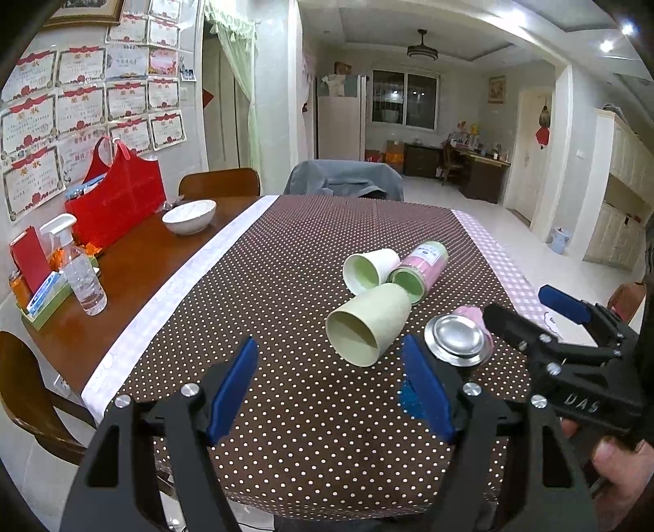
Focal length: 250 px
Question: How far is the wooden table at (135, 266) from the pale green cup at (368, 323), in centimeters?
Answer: 57.1

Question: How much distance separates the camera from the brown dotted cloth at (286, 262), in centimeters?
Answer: 49.5

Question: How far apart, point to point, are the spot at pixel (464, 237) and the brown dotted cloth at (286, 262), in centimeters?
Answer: 46.7

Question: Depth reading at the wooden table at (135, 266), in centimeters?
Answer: 48.6

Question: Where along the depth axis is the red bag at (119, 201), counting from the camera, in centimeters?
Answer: 60.8

